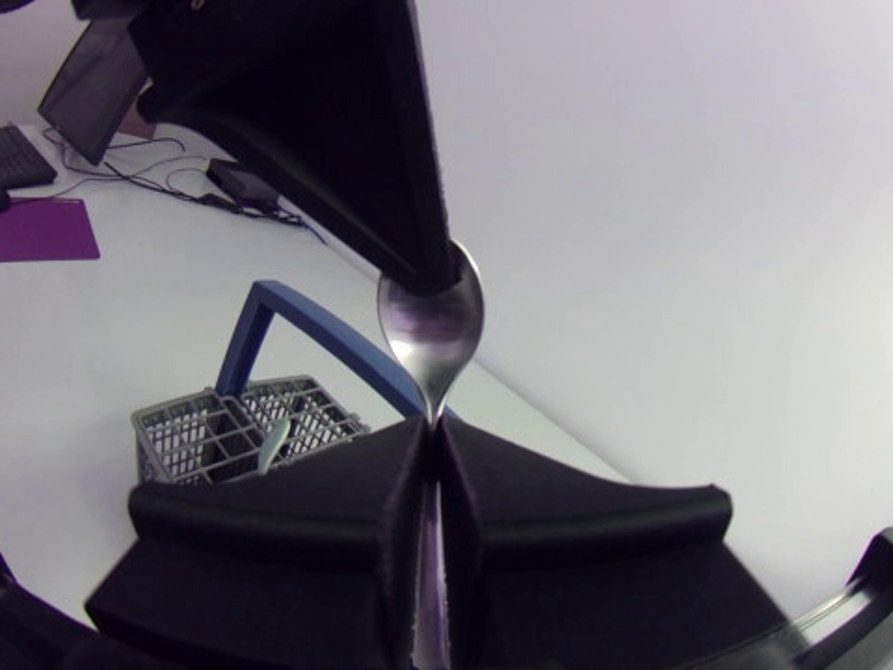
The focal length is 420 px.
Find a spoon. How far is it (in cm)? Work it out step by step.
Location: (432, 335)
Edge pixels: (395, 357), (485, 313)
Span in pixels = sqrt((485 - 395)^2 + (357 - 313)^2) = 100 px
Physical span ≈ 2.7 cm
Depth = focal length * physical span / span in pixels = 420 * 2.7 / 100 = 11.3 cm
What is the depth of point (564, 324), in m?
0.709
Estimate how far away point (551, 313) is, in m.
0.720
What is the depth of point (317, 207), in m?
0.085
